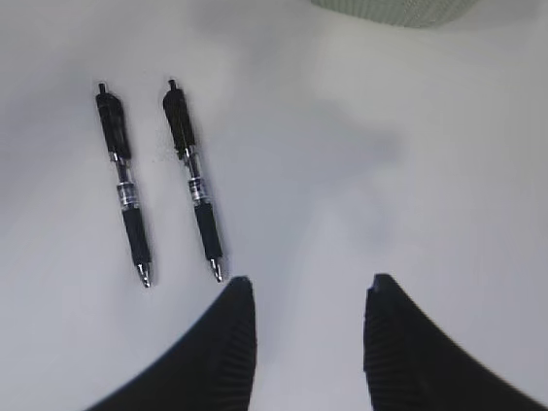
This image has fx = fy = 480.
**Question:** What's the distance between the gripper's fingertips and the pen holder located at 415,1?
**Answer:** 24.6 cm.

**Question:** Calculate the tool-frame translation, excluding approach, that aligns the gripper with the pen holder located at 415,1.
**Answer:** Right by 7.3 cm, up by 5.6 cm.

